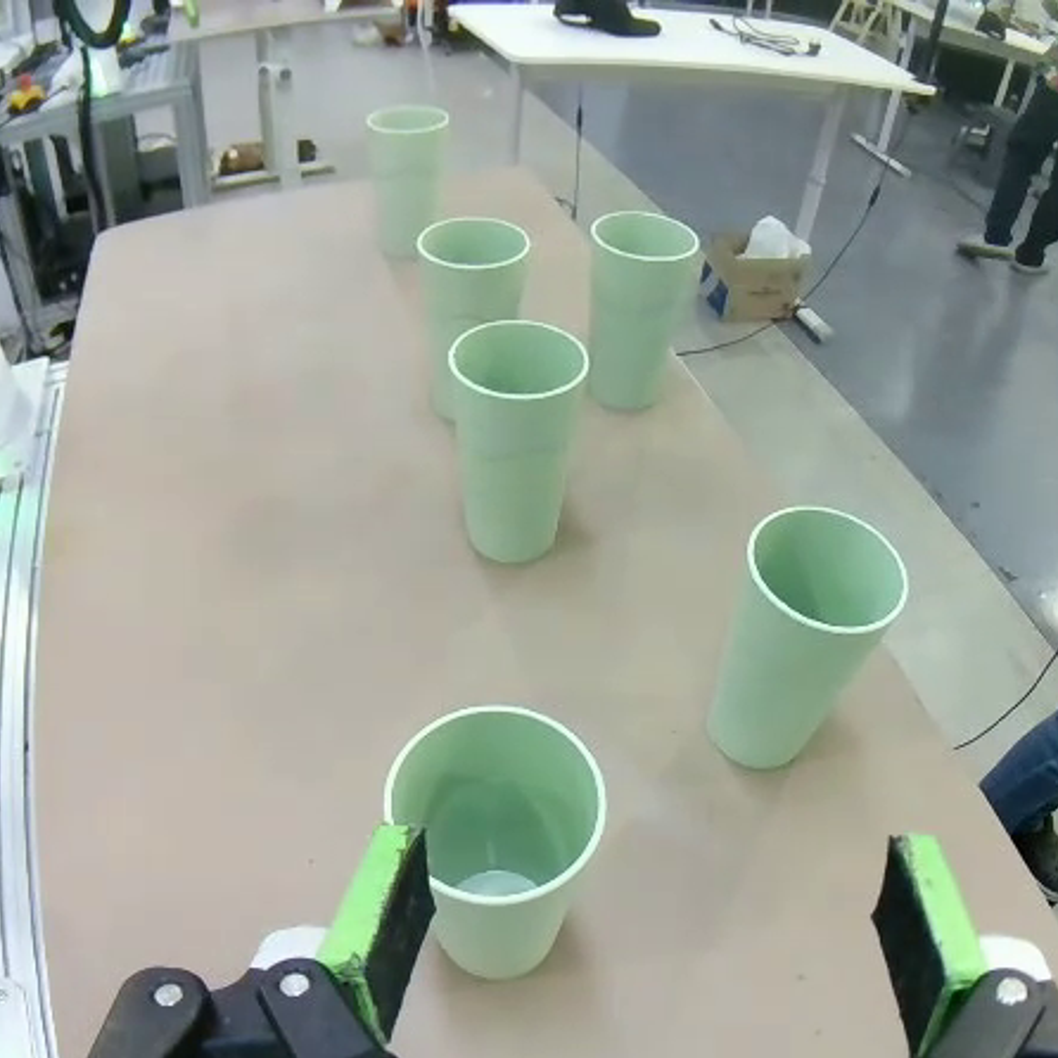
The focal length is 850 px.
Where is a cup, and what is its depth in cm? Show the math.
Pixel: (824, 591)
Opposite edges: (731, 624), (867, 656)
Span in the image = √((867 − 731)² + (656 − 624)²) = 140 px
Real span ≈ 7.6 cm
Depth = focal length × real span ÷ span in the image = 850 × 7.6 ÷ 140 = 46.1 cm
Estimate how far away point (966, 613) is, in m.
1.917
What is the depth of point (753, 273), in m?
2.411
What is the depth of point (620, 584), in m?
0.622
